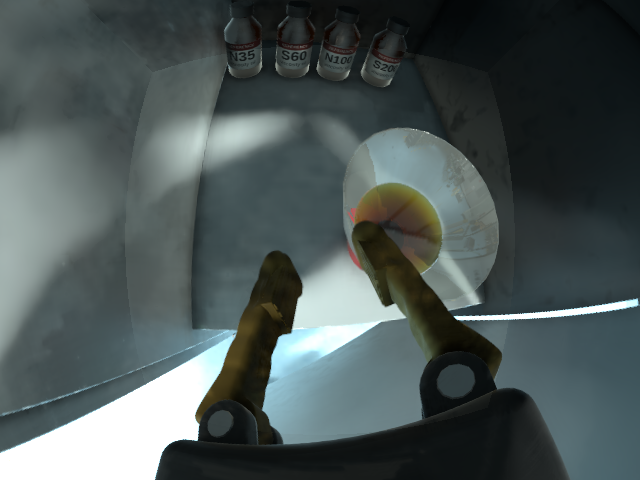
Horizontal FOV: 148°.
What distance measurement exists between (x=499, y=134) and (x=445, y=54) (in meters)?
0.20

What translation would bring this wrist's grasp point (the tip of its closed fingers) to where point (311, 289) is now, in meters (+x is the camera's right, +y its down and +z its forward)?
(-0.012, 0.043, 0.129)

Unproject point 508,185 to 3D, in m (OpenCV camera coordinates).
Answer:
(0.243, -0.070, 0.250)

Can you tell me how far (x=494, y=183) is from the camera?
10.83 inches

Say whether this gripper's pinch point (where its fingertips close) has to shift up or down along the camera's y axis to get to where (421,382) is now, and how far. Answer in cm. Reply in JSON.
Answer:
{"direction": "down", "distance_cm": 2.3}

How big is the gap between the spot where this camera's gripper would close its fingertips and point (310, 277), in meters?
0.14

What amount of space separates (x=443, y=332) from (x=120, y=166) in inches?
7.07

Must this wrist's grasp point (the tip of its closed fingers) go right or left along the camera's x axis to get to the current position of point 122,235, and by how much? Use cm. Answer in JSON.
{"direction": "left", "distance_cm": 12.5}

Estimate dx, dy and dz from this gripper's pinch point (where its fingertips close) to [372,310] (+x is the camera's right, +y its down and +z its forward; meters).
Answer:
(0.056, 0.069, 0.133)

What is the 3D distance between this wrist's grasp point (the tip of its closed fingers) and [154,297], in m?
0.14

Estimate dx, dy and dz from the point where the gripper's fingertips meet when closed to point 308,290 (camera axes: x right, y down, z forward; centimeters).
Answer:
(-1.5, 4.4, 12.8)

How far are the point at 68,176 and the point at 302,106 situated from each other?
1.063 feet

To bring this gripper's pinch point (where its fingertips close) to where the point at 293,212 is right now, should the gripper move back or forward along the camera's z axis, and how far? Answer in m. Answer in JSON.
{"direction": "forward", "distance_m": 0.149}

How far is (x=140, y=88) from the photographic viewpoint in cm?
11.6

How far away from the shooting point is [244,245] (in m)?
0.27

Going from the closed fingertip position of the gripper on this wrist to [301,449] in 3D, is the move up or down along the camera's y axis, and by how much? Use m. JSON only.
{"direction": "down", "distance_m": 0.029}

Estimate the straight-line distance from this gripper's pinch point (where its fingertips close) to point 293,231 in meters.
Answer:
0.15

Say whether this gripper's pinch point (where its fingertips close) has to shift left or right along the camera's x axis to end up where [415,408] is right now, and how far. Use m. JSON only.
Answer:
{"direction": "right", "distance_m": 0.094}

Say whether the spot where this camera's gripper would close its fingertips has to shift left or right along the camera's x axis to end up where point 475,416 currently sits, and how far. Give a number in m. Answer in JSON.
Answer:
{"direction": "right", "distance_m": 0.023}

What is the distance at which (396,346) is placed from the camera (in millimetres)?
396
